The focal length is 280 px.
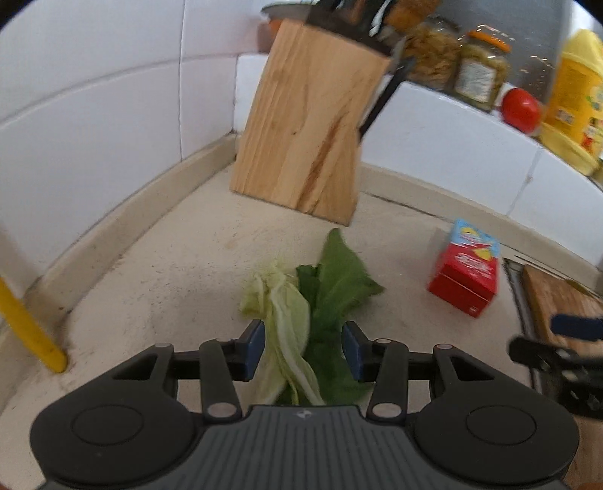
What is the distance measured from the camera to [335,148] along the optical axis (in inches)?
10.53

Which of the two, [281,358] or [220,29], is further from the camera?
[220,29]

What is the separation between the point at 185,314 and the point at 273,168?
0.184m

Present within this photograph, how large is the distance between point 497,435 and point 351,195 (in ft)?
0.927

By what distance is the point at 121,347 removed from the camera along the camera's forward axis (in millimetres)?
175

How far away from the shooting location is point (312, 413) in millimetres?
59

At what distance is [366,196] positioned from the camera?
1.264 ft

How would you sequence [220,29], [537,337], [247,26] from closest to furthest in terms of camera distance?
[537,337] → [220,29] → [247,26]

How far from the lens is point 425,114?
0.305 meters

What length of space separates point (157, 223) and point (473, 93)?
1.437 ft

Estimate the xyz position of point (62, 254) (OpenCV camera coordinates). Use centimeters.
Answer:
(-20.8, -0.6, 17.6)

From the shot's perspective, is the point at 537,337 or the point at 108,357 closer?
the point at 108,357

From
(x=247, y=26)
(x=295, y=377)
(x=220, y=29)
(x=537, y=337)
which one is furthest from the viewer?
(x=247, y=26)

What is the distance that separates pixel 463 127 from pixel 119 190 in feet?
1.353

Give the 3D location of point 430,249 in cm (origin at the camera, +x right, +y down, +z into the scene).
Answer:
(15.5, -1.4, 31.9)

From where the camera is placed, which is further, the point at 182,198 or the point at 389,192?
the point at 389,192

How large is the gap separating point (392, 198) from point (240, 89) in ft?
0.907

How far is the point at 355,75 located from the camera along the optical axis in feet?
0.698

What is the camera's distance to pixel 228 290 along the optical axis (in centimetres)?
23.4

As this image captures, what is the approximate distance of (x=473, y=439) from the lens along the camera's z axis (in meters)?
0.044

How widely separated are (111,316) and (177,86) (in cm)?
24.6

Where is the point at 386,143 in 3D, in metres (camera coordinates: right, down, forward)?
(0.113, -0.160, 0.350)

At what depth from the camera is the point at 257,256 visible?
26.8 cm
